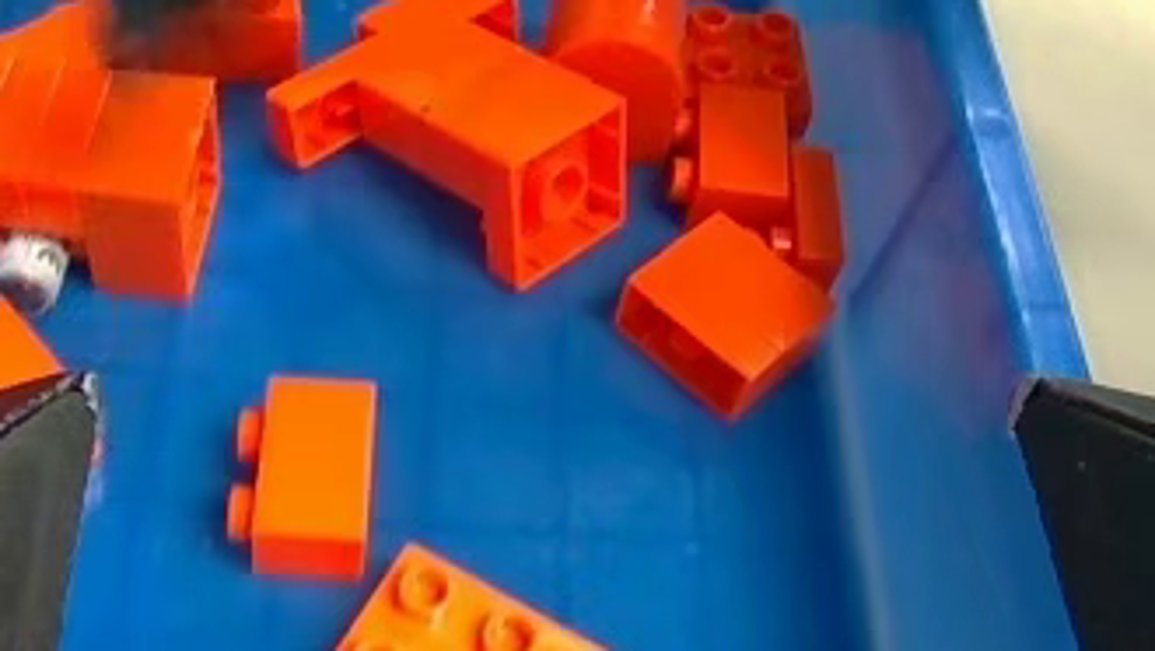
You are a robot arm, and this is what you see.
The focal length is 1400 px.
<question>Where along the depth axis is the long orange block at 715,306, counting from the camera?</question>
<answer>24.5 cm</answer>
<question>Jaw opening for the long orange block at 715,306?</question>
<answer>3.1 cm</answer>
